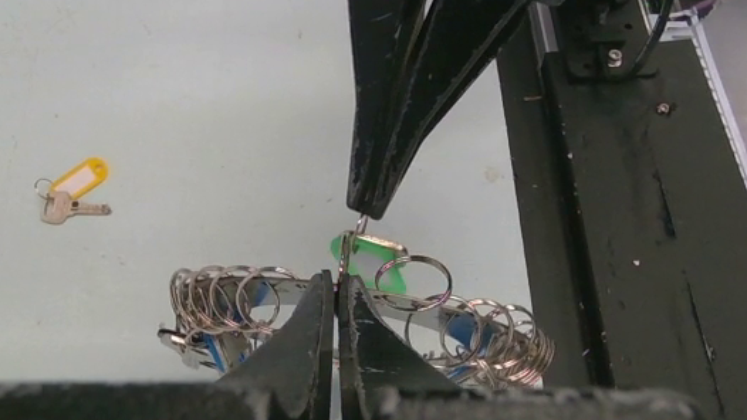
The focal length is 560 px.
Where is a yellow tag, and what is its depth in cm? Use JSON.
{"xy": [87, 175], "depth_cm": 42.9}
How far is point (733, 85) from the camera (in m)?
0.43
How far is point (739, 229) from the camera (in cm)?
37.9
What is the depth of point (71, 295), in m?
0.39
